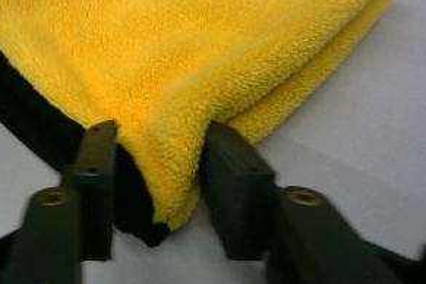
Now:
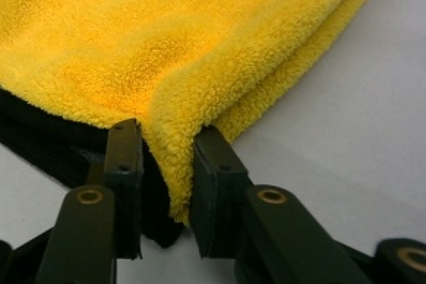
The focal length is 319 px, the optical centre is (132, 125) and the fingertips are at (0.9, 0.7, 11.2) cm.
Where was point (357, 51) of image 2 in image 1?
[371, 70]
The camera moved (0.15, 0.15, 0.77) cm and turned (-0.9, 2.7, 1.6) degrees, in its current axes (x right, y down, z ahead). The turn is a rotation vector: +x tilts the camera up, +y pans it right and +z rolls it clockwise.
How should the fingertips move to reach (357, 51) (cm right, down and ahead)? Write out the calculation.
Same point in image 1: (371, 70)
Lens distortion: small
Without the rotation = (371, 70) rotated by (0.9, -2.7, -1.6) degrees = (347, 60)
Disparity in x = 347 - 357 = -10 px
Pixels from centre = 347 - 132 = 215 px
Depth = (focal length * move right - pixels from centre * move ahead) / disparity = (319 * 0.15 - 215 * 0.77) / (-10) = (47.85 - 165.55) / (-10) = -117.7 / (-10) = 11.8 cm
Right of the camera = (x - centre x) * depth / focal length = (357 - 132) * 11.8 / 319 = 8.3 cm
Down from the camera = (y - centre y) * depth / focal length = (51 - 125) * 11.8 / 319 = -2.7 cm
Offset = (right, down, depth) - fingertips = (8.3, -2.7, 11.8) - (0.9, 0.7, 11.2) = (7.4, -3.4, 0.6) cm
Would the fingertips close on that exact spot? no
